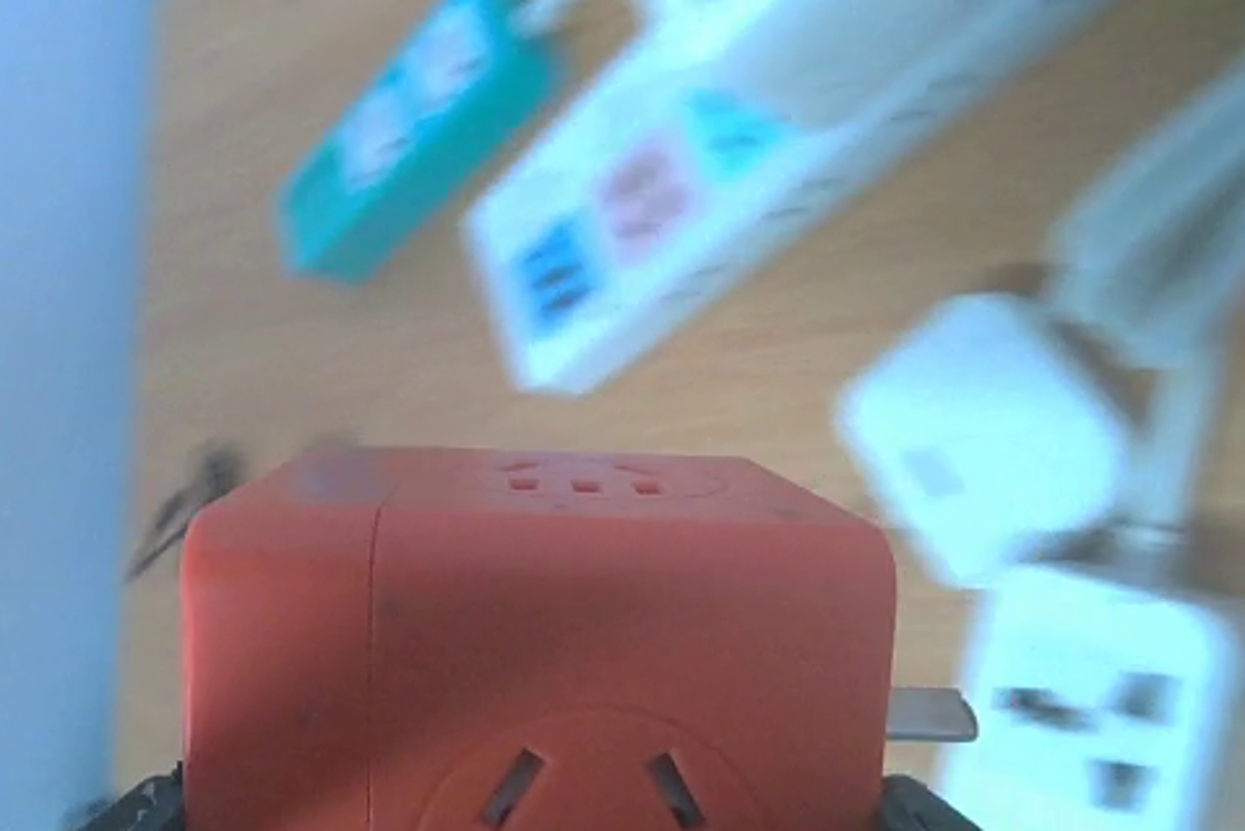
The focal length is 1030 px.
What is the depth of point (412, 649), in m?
0.08
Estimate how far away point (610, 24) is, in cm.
37.2
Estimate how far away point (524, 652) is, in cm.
8.3
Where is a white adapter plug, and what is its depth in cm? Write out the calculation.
Position in the image: (980, 431)
Edges: (915, 332), (1063, 545)
Apparent size = √((1063 - 915)² + (545 - 332)²) = 259 px
Physical size ≈ 6.4 cm
Distance = focal length × physical size / apparent size = 1030 × 6.4 / 259 = 25.5 cm
